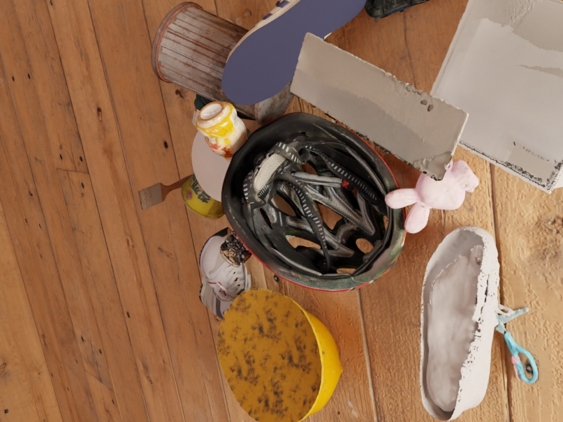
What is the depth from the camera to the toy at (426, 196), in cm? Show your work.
Opposite edges: (390, 207), (466, 162)
Physical span across the line of sight ≈ 11.0 cm
Span in pixels = √((466 − 390)² + (207 − 162)²) = 88 px
Focal length ≈ 640 px
Distance = focal length × physical span / span in pixels = 640 × 11.0 / 88 = 80.0 cm
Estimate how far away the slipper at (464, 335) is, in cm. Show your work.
Opposite edges: (462, 227), (454, 419)
Physical span across the line of sight ≈ 24.1 cm
Span in pixels = √((462 − 454)² + (419 − 227)²) = 192 px
Distance = focal length × physical span / span in pixels = 640 × 24.1 / 192 = 80.3 cm
